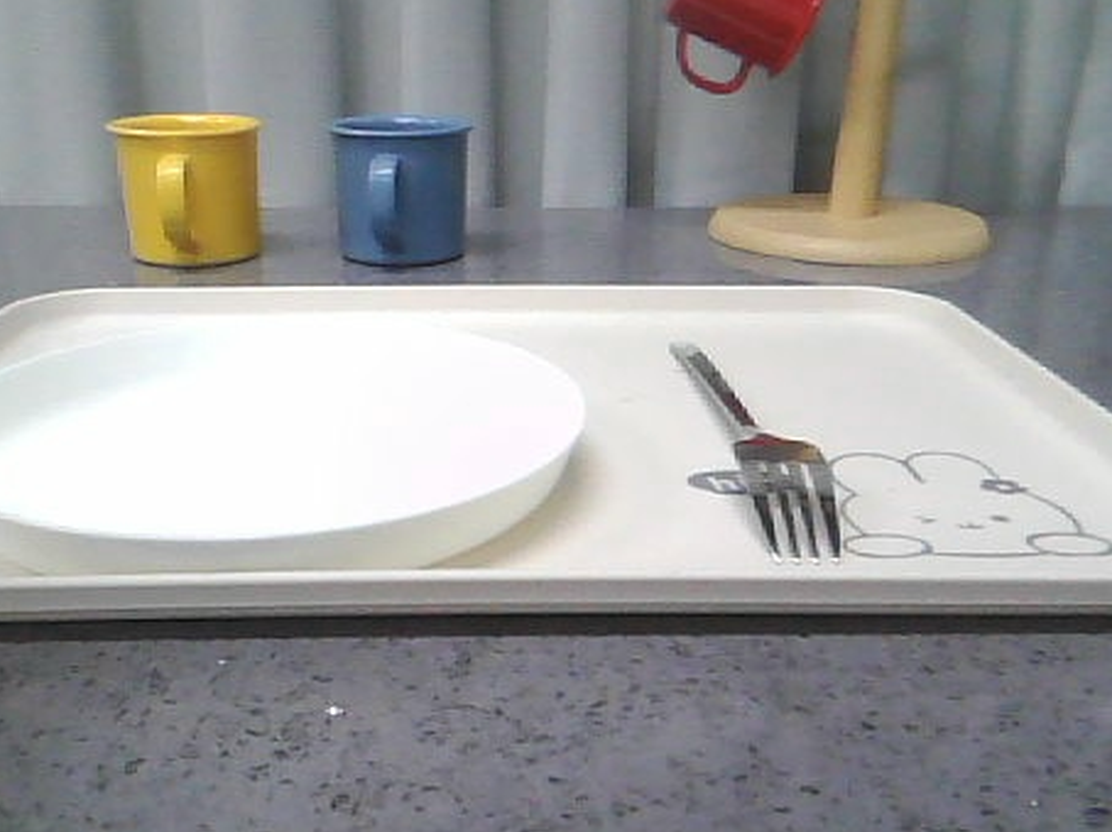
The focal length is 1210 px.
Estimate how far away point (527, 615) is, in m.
0.28
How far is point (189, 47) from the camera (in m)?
0.80
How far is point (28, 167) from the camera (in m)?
0.77
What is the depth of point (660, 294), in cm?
50.5
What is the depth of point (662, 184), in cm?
79.5
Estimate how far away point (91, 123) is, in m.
0.76
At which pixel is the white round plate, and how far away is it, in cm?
(35, 456), 36.2 cm
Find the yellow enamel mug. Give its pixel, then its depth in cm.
(189, 177), 58.9 cm
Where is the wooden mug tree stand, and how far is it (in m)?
(851, 223), 0.665 m
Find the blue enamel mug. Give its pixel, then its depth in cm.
(400, 174), 59.2 cm
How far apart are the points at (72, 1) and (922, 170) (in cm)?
54.1
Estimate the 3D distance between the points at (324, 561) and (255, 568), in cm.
1.5
